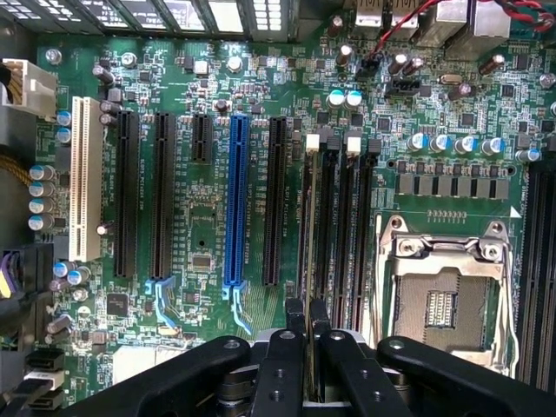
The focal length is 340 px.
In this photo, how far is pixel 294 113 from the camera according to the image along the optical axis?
0.19m

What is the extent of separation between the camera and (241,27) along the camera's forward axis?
6.81 inches

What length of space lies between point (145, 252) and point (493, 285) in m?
0.19

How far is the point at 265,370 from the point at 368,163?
4.79 inches

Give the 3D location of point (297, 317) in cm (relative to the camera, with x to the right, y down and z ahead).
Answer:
(0.8, 4.1, 13.3)

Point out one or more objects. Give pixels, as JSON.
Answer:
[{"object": "ram", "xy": [310, 366]}]

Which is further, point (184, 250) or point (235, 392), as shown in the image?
point (184, 250)

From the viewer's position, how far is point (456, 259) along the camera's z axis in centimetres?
18.1

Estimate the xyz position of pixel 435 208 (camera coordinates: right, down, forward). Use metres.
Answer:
(0.087, -0.002, 0.187)

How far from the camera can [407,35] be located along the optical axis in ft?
0.58

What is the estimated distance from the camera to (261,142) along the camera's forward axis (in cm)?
18.8

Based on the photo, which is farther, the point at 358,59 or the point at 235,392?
the point at 358,59

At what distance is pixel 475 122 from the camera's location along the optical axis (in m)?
0.18

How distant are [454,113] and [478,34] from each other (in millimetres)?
41

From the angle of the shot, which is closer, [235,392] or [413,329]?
[235,392]

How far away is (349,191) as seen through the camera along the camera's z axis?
0.18 meters

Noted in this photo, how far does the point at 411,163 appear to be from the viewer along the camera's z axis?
186 millimetres

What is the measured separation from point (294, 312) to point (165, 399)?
0.217ft
